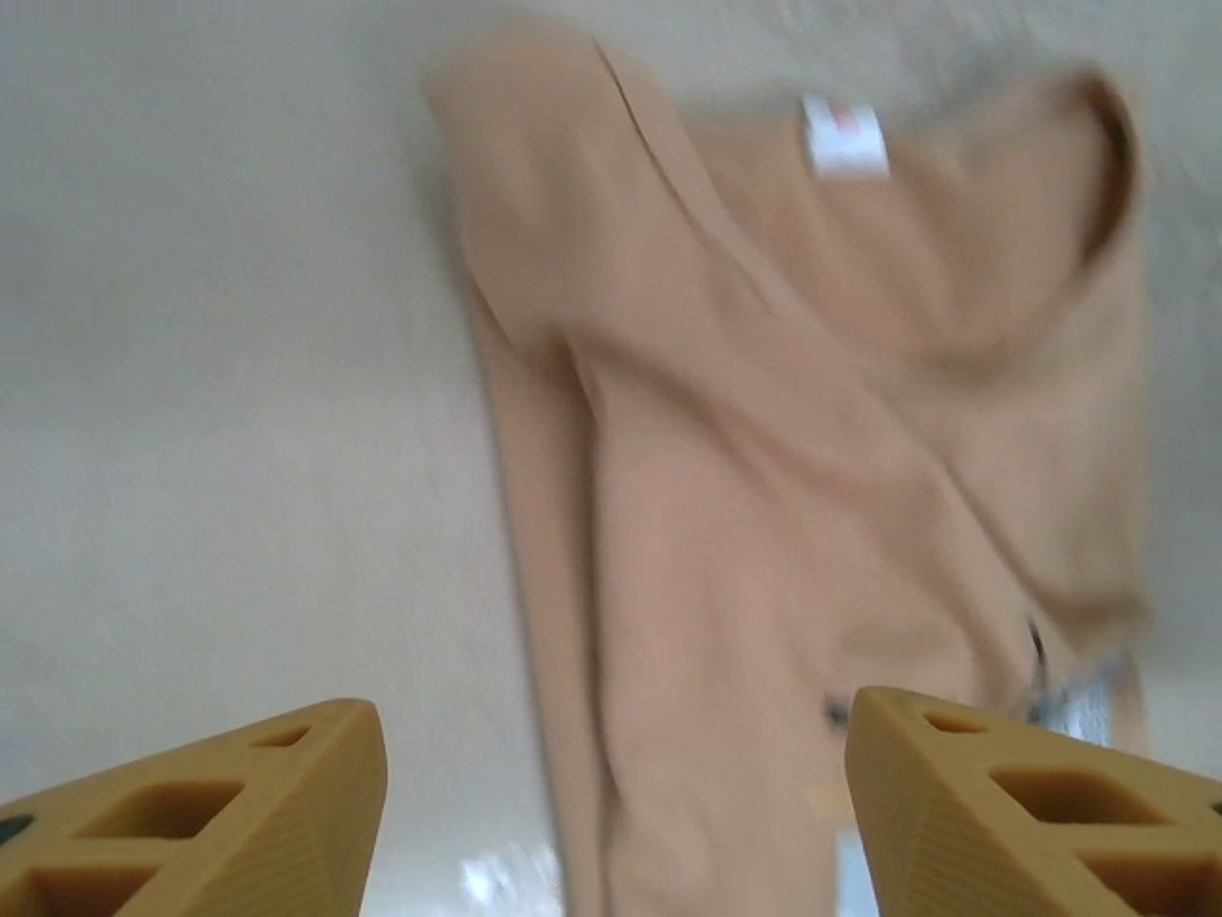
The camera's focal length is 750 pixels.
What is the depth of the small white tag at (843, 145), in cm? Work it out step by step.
Actual size: about 2.2 cm
Opposite edges: (843, 106), (843, 176)
Size in pixels = 176 - 106 = 70 px
Distance from the camera = focal length * actual size / size in pixels = 750 * 2.2 / 70 = 23.6 cm
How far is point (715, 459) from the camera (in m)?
0.20
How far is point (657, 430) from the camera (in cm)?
20.0
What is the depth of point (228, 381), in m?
0.18
